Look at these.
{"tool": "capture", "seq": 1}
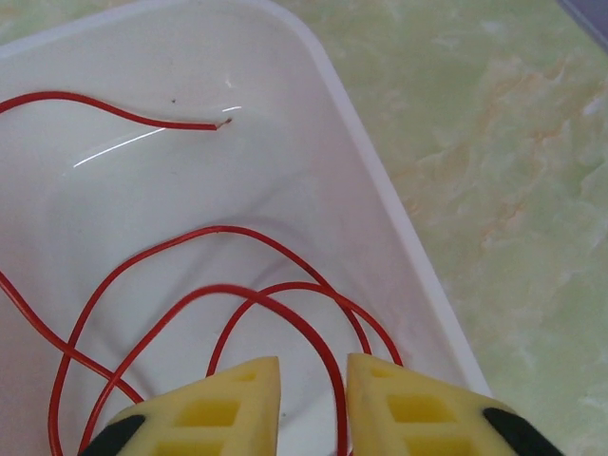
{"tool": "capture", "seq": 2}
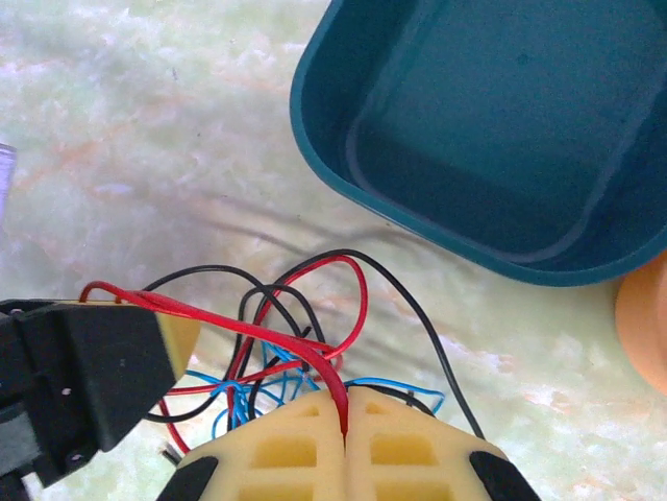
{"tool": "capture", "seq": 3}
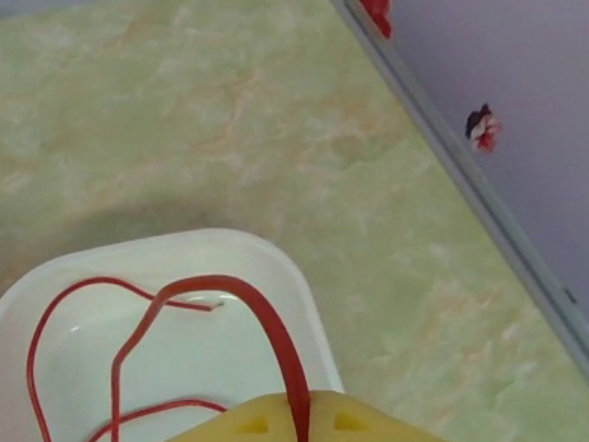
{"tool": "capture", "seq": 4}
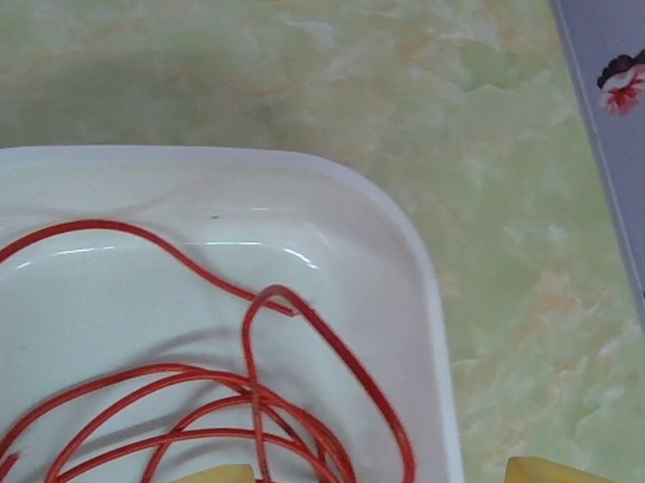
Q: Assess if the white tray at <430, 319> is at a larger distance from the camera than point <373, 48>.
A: no
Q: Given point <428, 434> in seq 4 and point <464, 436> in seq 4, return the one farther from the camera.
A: point <464, 436> in seq 4
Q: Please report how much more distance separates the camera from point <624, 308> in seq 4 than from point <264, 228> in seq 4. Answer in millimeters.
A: 76 mm
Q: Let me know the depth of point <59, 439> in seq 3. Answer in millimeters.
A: 315 mm
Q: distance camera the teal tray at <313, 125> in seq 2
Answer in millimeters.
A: 187 mm
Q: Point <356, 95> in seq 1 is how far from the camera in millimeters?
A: 202 mm
